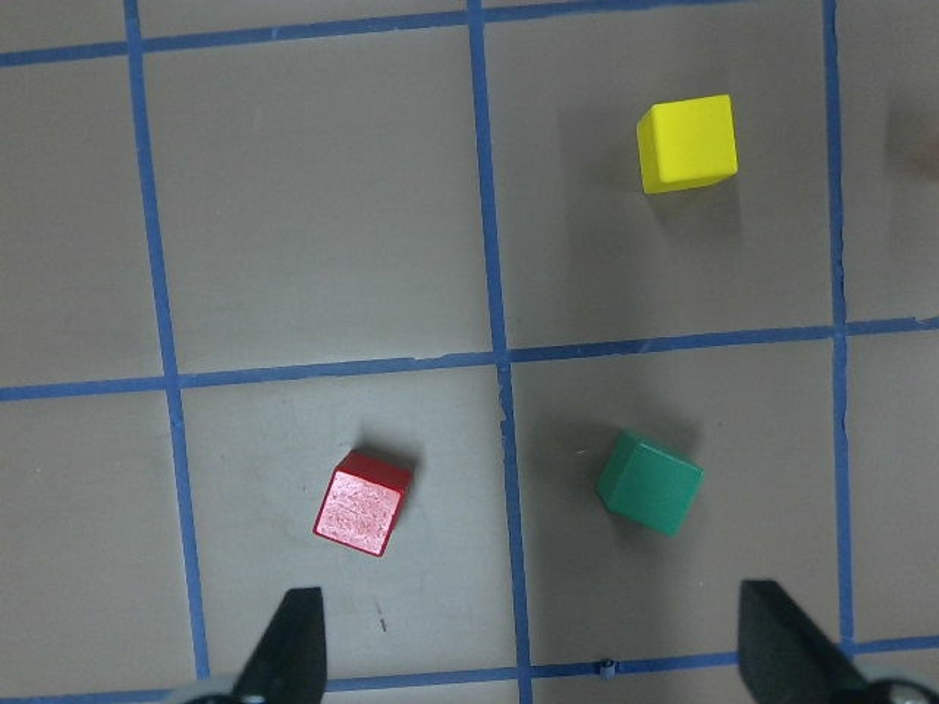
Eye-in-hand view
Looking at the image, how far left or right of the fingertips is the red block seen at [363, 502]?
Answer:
It comes to 8.7 cm left.
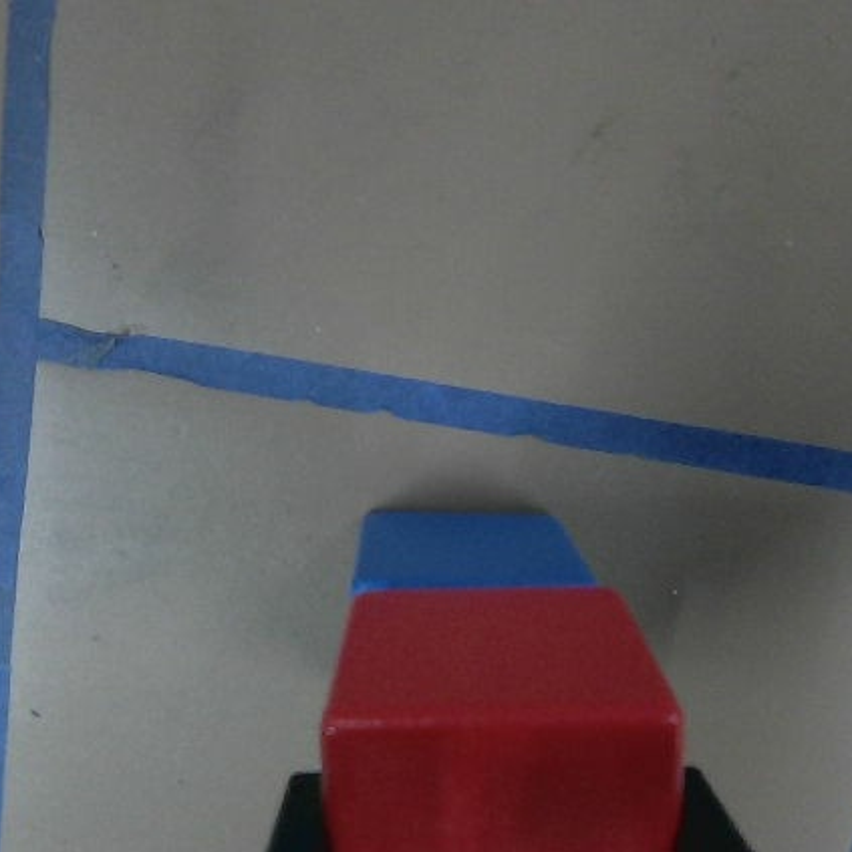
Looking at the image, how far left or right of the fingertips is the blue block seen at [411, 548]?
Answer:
It comes to 1.5 cm left.
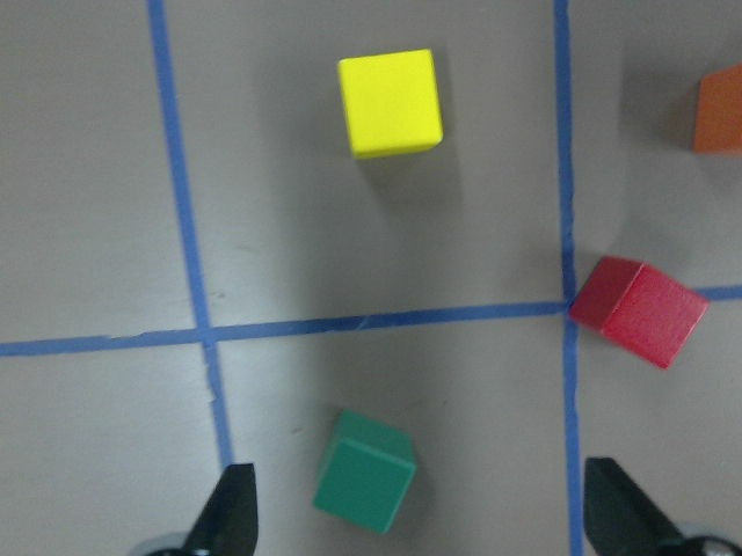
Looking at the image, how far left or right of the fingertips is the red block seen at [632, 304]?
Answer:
It comes to 14.2 cm right.
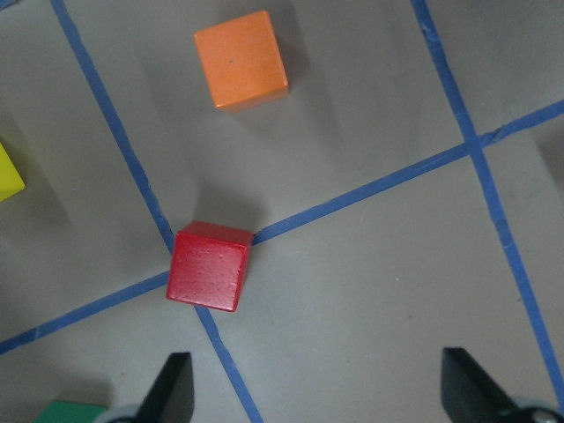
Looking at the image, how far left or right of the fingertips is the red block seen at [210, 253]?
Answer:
It comes to 6.2 cm left.
